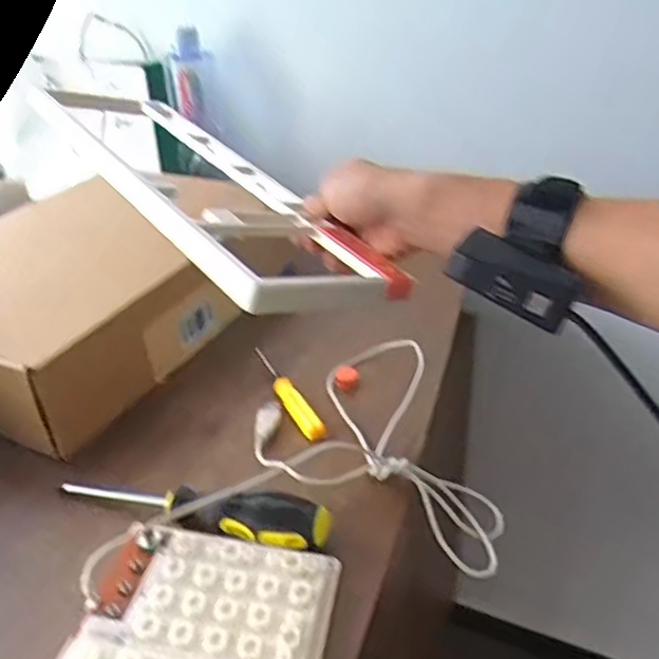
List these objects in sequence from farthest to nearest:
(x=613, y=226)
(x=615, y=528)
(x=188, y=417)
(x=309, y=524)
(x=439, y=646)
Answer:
(x=439, y=646) → (x=615, y=528) → (x=188, y=417) → (x=309, y=524) → (x=613, y=226)

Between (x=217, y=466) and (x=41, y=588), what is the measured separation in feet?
0.461

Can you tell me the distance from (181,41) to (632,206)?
63.0 centimetres

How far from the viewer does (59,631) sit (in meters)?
0.408

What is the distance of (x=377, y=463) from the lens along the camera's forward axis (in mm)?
474

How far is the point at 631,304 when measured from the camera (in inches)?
14.52

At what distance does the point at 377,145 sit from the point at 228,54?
220 mm

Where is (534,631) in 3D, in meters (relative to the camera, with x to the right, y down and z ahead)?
(0.354, 0.520, 1.165)

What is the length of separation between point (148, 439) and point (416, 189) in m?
0.288

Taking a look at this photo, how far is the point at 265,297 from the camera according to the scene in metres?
0.389

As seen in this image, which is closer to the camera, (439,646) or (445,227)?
(445,227)

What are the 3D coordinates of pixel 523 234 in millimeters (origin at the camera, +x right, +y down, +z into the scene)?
(113, -55, 392)

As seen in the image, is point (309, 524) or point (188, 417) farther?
point (188, 417)

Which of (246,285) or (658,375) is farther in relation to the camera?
(658,375)

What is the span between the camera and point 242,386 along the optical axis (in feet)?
1.917

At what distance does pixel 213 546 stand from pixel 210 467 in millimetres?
101

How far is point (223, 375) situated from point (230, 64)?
0.463 m

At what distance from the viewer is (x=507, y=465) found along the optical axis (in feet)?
2.244

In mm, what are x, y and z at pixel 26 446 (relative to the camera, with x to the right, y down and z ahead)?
(-237, 91, 529)

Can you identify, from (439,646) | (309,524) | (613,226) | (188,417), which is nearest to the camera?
(613,226)

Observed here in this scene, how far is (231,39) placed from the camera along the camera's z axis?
0.825 metres

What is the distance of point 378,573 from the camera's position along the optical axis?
41.2 cm

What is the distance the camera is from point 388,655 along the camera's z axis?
112.5cm
